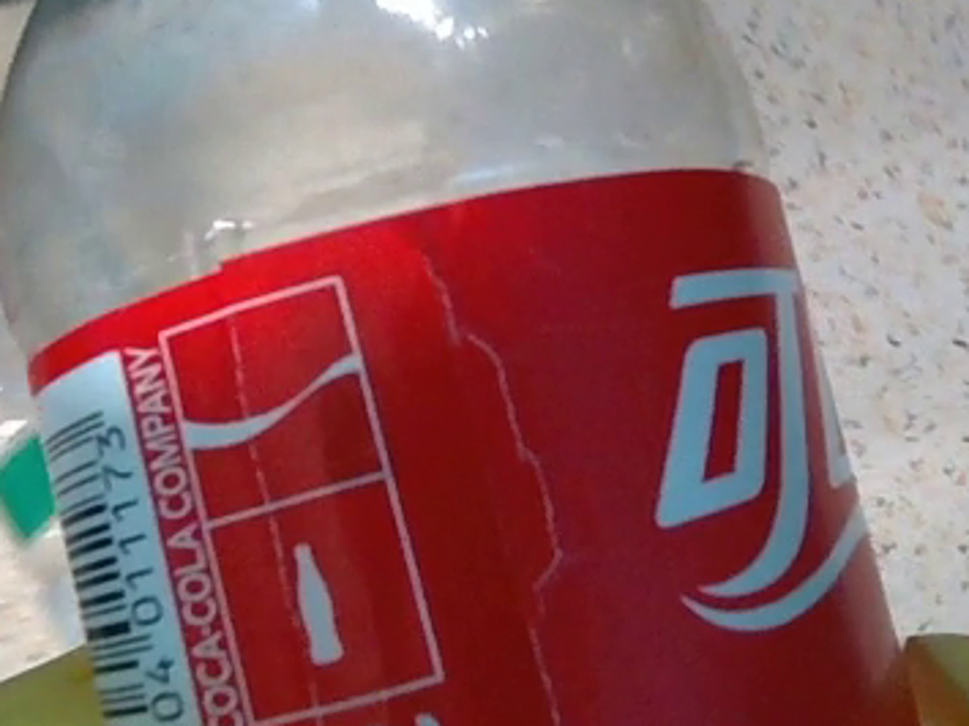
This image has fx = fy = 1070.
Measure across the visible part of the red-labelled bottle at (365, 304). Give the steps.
True span ≈ 5.3 cm
Edges: (32, 386), (780, 204)
Span in the image = √((780 − 32)² + (386 − 204)²) = 770 px
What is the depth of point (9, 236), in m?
0.073
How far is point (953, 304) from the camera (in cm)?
25.6
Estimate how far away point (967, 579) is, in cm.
23.6
